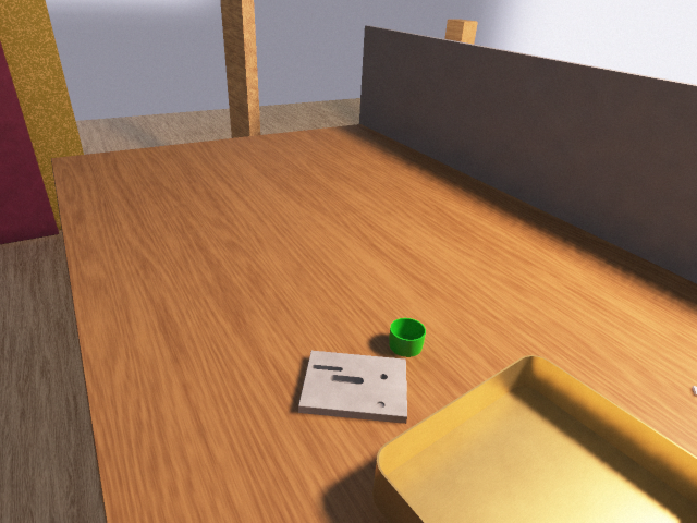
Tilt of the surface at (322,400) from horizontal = 0 deg
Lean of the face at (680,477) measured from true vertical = 0 deg
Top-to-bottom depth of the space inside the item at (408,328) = 32 mm
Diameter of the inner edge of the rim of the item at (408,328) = 54 mm
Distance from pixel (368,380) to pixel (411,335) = 141 mm
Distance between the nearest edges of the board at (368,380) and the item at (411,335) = 19 mm
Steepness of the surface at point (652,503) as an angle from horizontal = 0 deg
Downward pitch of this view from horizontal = 31 deg
